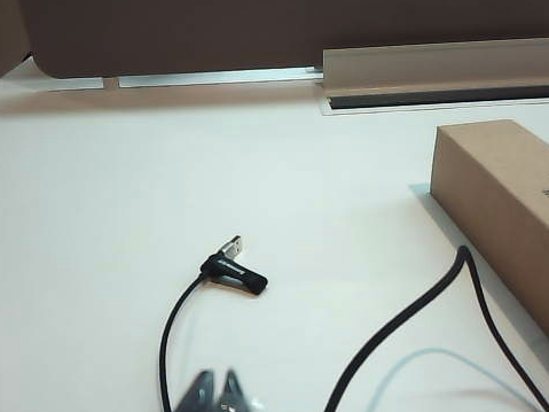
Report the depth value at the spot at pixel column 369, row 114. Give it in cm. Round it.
Close to 65 centimeters.
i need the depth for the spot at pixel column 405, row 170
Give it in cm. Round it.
About 51 centimeters from the camera.
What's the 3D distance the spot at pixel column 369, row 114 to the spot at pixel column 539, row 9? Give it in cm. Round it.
31 centimeters
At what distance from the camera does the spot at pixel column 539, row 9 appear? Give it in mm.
Depth: 727 millimeters.
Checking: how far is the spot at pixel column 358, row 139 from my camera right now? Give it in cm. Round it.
I'd say 58 centimeters.
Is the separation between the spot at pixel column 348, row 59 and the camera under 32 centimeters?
No.
